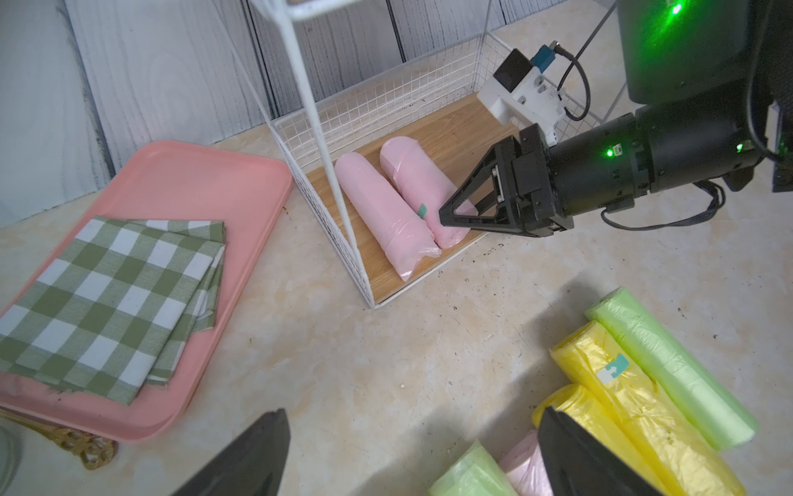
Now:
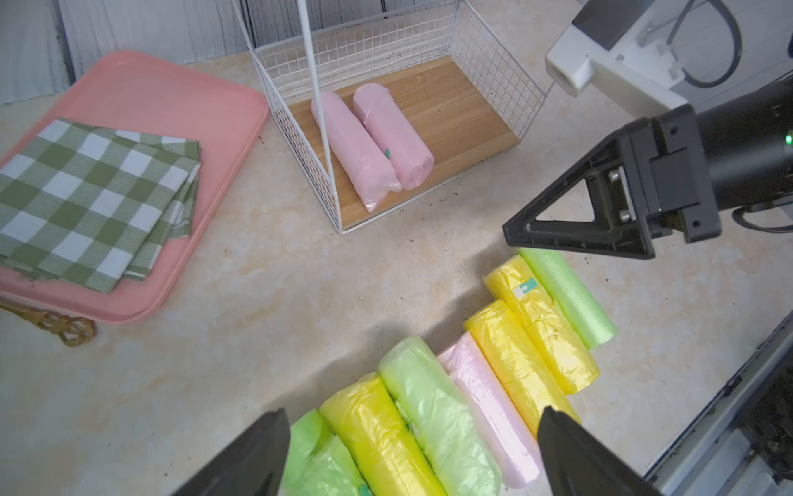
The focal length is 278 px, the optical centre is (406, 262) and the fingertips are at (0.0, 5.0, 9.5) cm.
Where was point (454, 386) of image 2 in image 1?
out of view
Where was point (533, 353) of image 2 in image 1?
[641, 465]
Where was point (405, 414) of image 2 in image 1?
out of view
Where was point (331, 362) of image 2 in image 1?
[372, 475]
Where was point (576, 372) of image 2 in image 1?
[710, 493]
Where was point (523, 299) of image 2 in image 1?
[613, 385]
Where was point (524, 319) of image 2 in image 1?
[618, 413]
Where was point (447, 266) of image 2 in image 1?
[501, 336]
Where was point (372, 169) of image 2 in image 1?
[405, 234]
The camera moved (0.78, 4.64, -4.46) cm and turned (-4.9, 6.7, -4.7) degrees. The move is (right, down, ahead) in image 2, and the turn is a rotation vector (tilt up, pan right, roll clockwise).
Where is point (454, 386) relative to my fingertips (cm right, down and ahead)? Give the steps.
In image 1: out of view, so can't triangulate
Estimated depth ~ 24.4 cm
Right of the camera ~ 4.2 cm
Down from the camera ~ 10.1 cm
From the fingertips = (right, down, depth) - fingertips = (4.2, 10.1, 24.4) - (0.0, 5.0, 9.5) = (4.2, 5.1, 14.9) cm
Between the fingers? no
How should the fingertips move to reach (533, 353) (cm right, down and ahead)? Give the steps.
In image 1: (641, 465)
Lens distortion: small
Without the rotation = (641, 465) rotated by (4.9, -6.7, 4.7) degrees = (566, 431)
Parallax in y = 431 - 353 = 78 px
Pixels from centre = 431 - 262 = 169 px
Depth = (focal length * move down - pixels from centre * move ahead) / parallax = (278 * 4.64 - 169 * (-4.46)) / 78 = (1289.92 - (-753.74)) / 78 = 2043.66 / 78 = 26.2 cm
Right of the camera ~ 12.0 cm
Down from the camera ~ 7.9 cm
From the fingertips = (right, down, depth) - fingertips = (12.0, 7.9, 26.2) - (0.0, 5.0, 9.5) = (12.0, 2.9, 16.7) cm
Between the fingers? no
